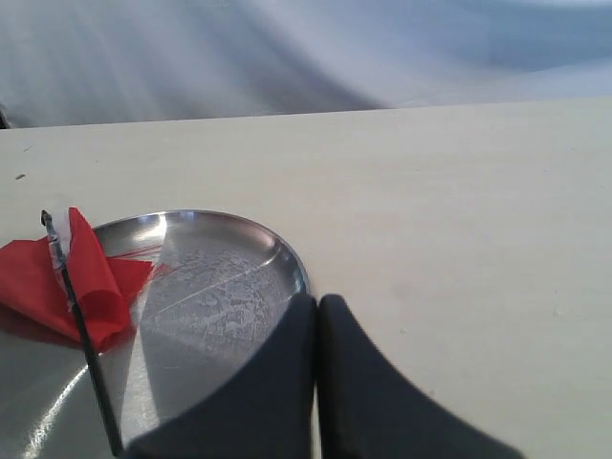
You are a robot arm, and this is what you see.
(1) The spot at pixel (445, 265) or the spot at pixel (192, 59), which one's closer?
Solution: The spot at pixel (445, 265).
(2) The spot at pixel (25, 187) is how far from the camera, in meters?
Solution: Roughly 0.561 metres.
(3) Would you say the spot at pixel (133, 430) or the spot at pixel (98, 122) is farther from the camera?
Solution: The spot at pixel (98, 122).
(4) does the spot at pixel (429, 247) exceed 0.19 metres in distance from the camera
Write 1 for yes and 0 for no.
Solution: 1
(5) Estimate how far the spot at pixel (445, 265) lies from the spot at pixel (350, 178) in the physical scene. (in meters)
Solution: Roughly 0.168 metres.
